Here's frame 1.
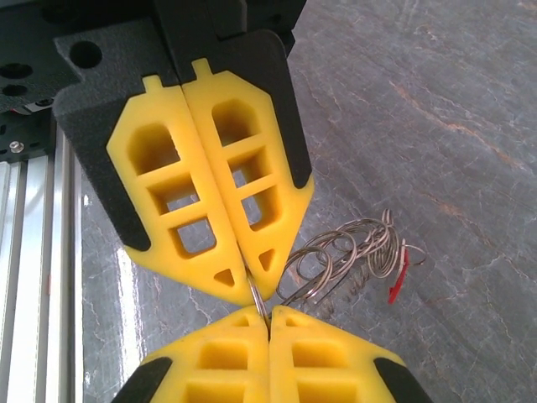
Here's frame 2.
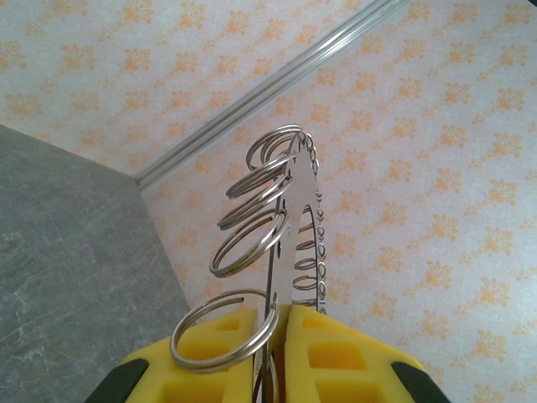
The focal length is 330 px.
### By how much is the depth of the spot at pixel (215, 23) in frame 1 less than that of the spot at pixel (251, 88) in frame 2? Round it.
73 centimetres

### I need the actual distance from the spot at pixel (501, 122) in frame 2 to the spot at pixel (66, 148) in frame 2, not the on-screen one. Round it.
approx. 86 centimetres

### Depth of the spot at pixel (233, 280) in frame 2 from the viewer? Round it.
approx. 76 centimetres

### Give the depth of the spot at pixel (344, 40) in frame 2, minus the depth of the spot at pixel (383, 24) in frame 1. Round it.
30 centimetres

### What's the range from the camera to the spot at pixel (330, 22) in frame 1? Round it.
approx. 48 centimetres

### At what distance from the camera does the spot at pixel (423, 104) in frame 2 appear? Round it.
approx. 71 centimetres

